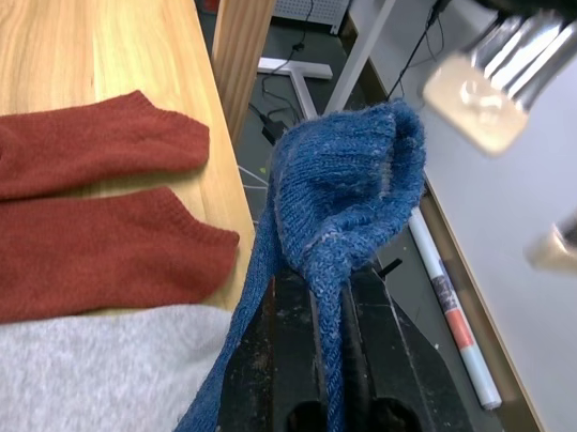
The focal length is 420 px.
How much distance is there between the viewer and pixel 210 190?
306 mm

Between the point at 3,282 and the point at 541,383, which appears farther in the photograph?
the point at 541,383

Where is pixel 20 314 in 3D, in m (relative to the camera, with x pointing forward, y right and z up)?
(0.213, -0.139, -0.052)

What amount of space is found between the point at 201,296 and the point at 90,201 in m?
0.096

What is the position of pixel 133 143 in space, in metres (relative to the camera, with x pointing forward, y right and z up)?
(0.301, -0.112, 0.052)

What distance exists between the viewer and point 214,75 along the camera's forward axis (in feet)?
1.323

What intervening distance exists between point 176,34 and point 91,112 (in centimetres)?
13.9

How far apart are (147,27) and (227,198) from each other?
0.680ft

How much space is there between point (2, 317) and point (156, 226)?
0.317 feet

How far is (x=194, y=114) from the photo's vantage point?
0.347 m

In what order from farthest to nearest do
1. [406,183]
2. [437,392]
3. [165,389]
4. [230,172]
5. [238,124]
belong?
1. [238,124]
2. [230,172]
3. [165,389]
4. [406,183]
5. [437,392]

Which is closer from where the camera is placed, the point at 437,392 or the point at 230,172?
the point at 437,392

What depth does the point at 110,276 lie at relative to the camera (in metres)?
0.240

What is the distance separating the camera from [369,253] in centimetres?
8.6

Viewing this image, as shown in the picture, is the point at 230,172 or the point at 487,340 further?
the point at 487,340

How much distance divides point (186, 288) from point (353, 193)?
17.8 centimetres

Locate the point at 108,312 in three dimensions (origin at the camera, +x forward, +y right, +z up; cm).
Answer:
(23.5, -10.2, -5.5)

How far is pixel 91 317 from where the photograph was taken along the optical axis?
0.225 meters

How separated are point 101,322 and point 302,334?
0.636ft

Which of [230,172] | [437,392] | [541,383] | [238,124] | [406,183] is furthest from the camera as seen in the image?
[541,383]

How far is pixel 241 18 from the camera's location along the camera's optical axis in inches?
14.52

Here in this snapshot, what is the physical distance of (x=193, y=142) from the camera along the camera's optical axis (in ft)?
1.045

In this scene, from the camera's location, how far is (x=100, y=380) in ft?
0.687
